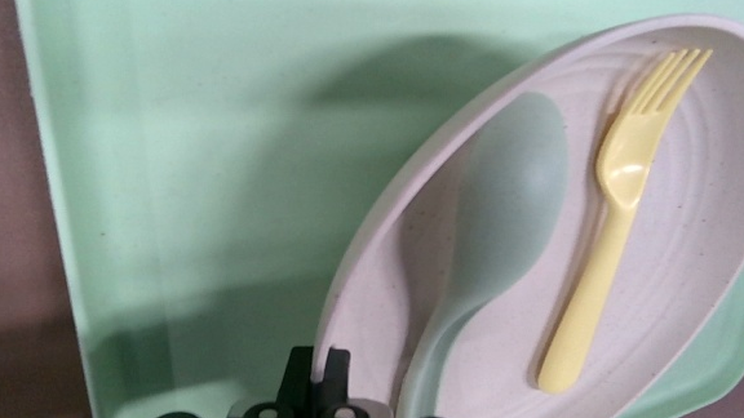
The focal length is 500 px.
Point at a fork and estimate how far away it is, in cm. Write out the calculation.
Pixel: (610, 223)
Edge pixels: (537, 384), (673, 52)
Size in pixels = √((673 − 537)² + (384 − 52)²) = 359 px
Physical size ≈ 14.2 cm
Depth = focal length × physical size ÷ size in pixels = 500 × 14.2 ÷ 359 = 19.8 cm
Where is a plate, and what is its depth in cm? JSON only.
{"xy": [379, 279], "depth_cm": 16.2}
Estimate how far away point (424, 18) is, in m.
0.167
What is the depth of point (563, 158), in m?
0.155
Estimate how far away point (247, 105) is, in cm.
15.1
